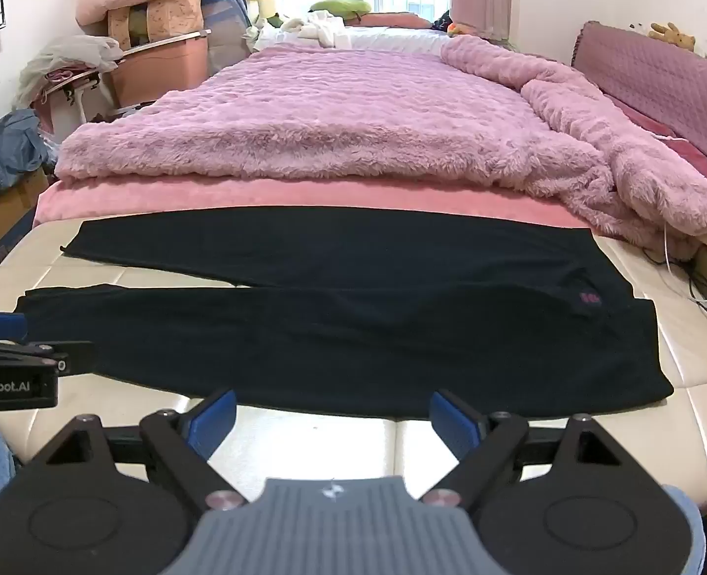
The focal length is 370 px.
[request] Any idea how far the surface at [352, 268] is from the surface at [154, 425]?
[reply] Just about 39.1 cm.
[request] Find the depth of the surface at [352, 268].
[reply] The depth is 46.1 cm.
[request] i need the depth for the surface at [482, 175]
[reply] It's 61.7 cm away.
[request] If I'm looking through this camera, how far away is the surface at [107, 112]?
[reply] Approximately 162.4 cm.
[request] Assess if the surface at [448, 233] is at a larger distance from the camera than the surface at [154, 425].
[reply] Yes.
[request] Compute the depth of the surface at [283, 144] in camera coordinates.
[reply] It's roughly 61.6 cm from the lens.
